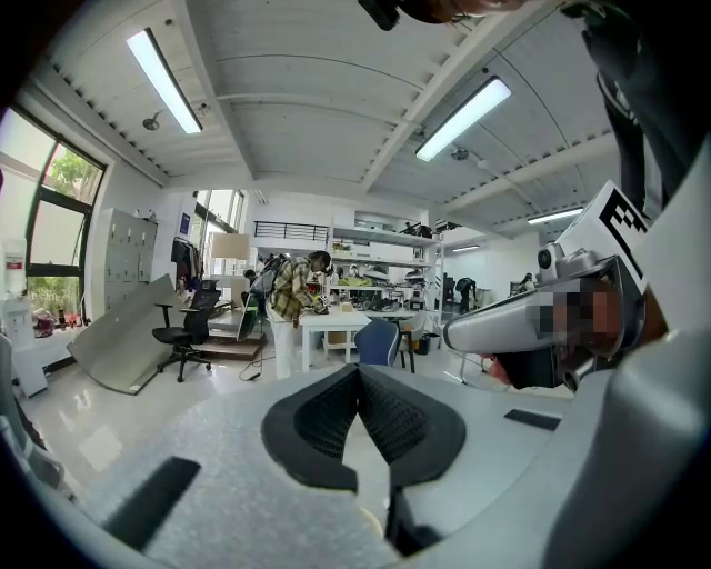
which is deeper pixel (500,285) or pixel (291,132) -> pixel (500,285)
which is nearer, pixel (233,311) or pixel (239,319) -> pixel (239,319)
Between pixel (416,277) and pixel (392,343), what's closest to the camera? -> pixel (392,343)
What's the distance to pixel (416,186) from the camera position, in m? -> 2.88 meters
